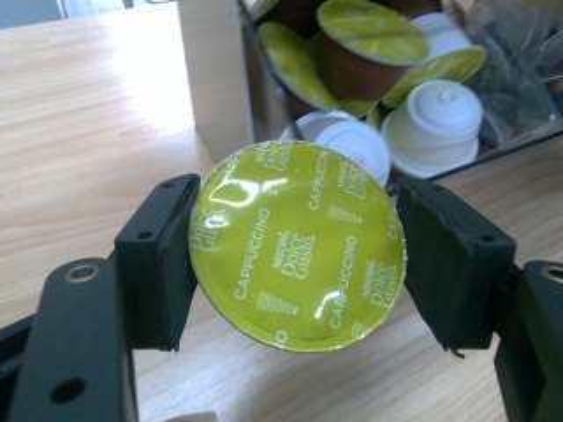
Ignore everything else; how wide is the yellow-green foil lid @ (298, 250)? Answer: 47 mm
